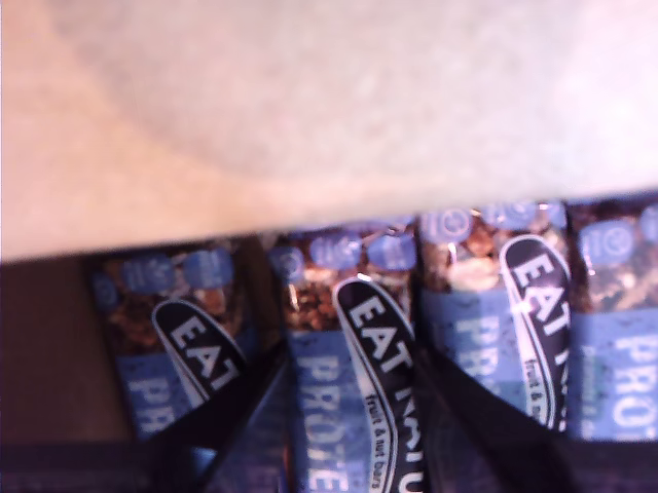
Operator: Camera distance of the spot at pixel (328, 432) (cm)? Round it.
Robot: Approx. 12 centimeters
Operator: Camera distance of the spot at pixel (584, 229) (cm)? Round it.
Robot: Approx. 12 centimeters
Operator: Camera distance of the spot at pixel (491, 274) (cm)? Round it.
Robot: Approx. 12 centimeters
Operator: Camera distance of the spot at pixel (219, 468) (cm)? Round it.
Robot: Approx. 8 centimeters
